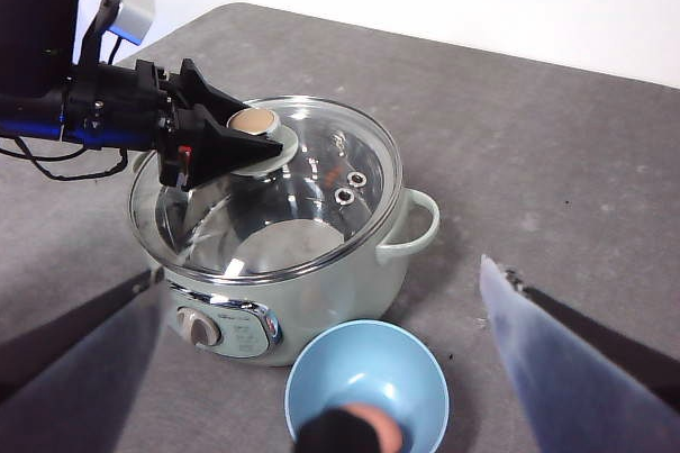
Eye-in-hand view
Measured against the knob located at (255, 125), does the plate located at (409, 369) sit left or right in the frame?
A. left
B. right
B.

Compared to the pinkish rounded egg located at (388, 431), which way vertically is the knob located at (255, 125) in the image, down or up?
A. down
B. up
B.

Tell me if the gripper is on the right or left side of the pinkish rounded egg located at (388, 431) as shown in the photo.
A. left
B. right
A.

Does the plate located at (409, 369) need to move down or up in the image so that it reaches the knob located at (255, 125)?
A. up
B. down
A.

